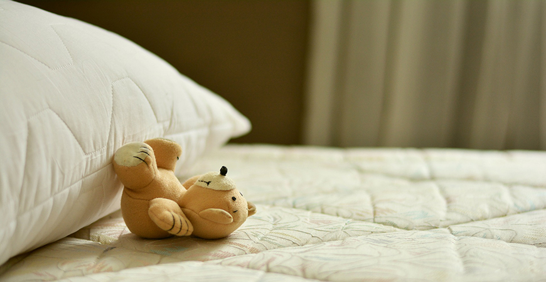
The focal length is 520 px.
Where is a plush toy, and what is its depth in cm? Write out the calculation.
Pixel: (174, 197)
Opposite edges: (114, 168), (242, 222)
Apparent span = sqrt((242 - 114)^2 + (222 - 168)^2) = 139 px
Real span ≈ 13.0 cm
Distance from the camera = focal length * real span / apparent span = 520 * 13.0 / 139 = 48.6 cm
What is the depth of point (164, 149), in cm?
53.5
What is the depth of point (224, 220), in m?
0.466
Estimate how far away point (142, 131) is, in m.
0.548
